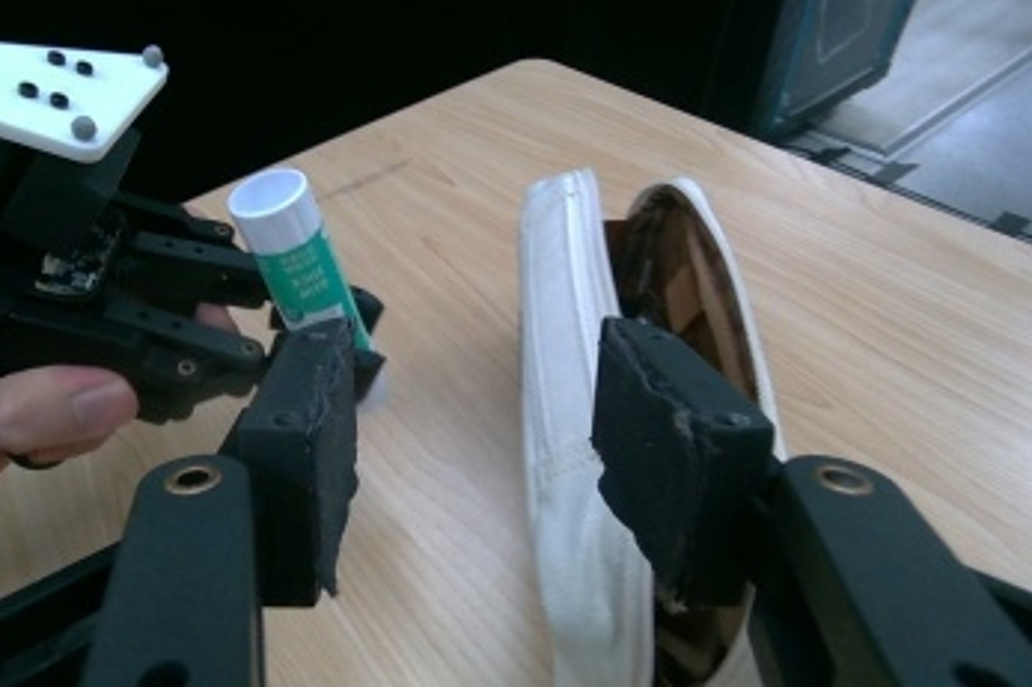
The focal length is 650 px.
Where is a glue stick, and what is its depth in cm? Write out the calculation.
Position in the image: (275, 209)
Edge pixels: (266, 280), (333, 253)
Size in pixels = √((333 - 266)² + (280 - 253)²) = 72 px
Physical size ≈ 2.2 cm
Depth = focal length · physical size / size in pixels = 650 · 2.2 / 72 = 19.9 cm
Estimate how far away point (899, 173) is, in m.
1.45
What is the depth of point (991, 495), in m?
0.26
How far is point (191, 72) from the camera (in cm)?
97.2
